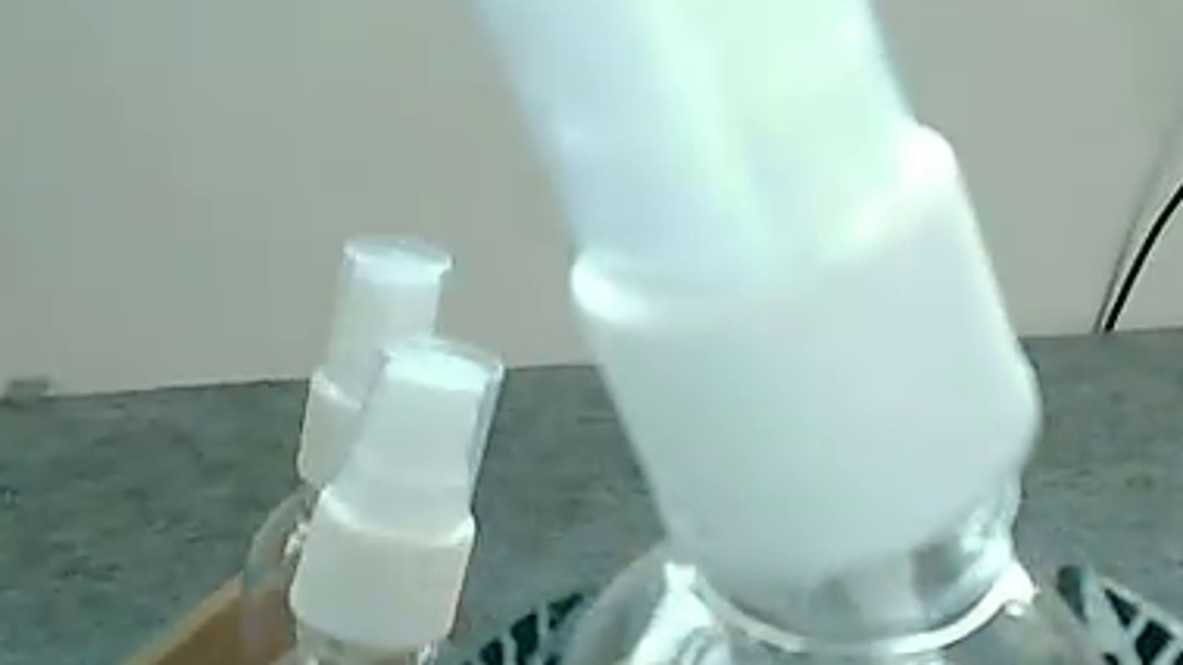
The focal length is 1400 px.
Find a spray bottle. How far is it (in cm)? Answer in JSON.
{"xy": [388, 544], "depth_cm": 19.2}
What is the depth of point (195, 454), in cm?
41.2
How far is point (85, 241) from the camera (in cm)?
41.6
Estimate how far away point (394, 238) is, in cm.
45.0
